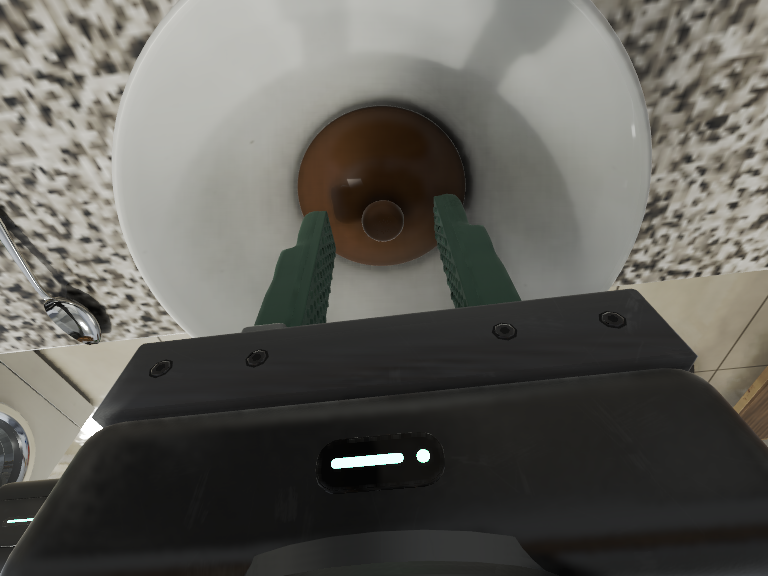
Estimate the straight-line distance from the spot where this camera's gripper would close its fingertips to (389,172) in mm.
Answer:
25

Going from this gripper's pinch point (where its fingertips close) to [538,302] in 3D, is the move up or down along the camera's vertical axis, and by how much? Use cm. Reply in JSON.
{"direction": "down", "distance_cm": 3.2}

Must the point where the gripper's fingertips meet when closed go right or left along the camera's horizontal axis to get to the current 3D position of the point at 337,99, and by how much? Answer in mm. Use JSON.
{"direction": "left", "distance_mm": 19}

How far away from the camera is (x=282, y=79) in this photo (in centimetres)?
13.0

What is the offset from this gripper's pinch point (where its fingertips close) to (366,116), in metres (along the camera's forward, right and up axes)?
(-0.002, -0.007, 0.047)

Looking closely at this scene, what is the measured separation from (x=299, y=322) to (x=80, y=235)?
0.21 metres

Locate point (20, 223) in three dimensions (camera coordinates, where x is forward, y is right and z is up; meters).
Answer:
(0.218, -0.220, 0.039)

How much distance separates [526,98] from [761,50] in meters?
0.14

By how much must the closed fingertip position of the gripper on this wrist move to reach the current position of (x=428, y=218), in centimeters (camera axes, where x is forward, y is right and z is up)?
(2.2, 2.3, 0.6)

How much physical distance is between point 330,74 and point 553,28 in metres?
0.08

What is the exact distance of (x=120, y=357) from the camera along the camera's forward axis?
143.5cm

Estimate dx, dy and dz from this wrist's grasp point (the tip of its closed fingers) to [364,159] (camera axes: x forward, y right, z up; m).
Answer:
(0.003, -0.008, 0.029)

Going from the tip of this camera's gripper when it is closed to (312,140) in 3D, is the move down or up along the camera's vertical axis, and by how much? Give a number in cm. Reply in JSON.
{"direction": "up", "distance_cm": 4.0}

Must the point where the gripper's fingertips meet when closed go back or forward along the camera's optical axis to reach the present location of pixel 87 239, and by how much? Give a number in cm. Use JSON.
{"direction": "forward", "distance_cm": 6.5}

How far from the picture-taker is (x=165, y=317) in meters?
0.27

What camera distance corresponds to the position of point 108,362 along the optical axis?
145.2 centimetres

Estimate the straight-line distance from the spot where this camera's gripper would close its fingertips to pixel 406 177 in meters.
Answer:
0.03

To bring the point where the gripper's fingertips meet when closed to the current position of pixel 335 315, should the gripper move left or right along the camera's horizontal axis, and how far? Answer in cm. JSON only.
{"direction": "left", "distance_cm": 2.7}

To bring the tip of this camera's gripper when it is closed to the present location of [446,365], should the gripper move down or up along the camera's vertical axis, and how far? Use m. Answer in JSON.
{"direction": "down", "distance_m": 0.043}

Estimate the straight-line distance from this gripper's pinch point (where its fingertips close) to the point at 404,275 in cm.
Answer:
5.8
